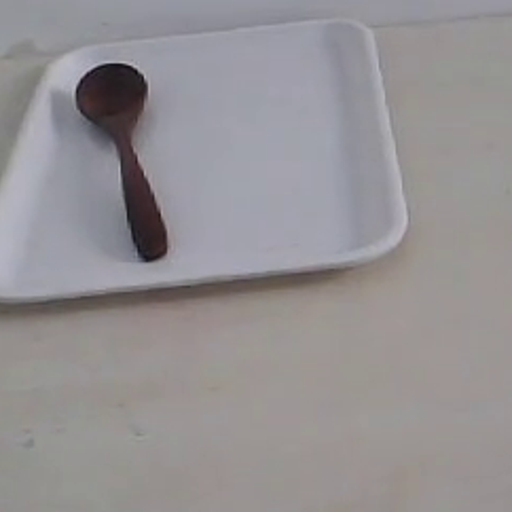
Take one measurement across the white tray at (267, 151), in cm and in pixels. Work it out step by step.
Actual span ≈ 19.5 cm
Edges: (3, 180), (390, 137)
Span in pixels = √((390 − 3)² + (180 − 137)²) = 389 px
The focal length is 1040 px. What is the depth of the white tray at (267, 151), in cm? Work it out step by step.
Depth = focal length × actual span ÷ span in pixels = 1040 × 19.5 ÷ 389 = 52.1 cm
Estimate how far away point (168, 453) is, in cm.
37.5
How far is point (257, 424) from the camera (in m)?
0.38
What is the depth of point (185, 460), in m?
0.37
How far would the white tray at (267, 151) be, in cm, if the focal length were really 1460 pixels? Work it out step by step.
Depth = focal length × actual span ÷ span in pixels = 1460 × 19.5 ÷ 389 = 73.2 cm
